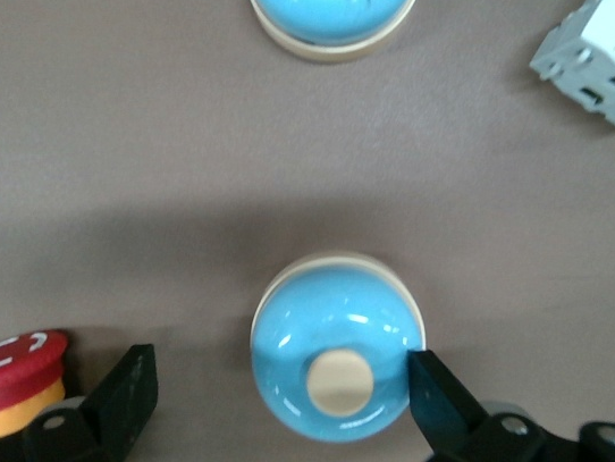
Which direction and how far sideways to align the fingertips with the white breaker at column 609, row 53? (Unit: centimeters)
right: 9.8
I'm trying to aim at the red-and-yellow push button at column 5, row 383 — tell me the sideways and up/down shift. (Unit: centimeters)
left: 9.1, down: 0.1
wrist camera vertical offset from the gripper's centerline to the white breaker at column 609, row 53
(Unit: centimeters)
up: 10.4
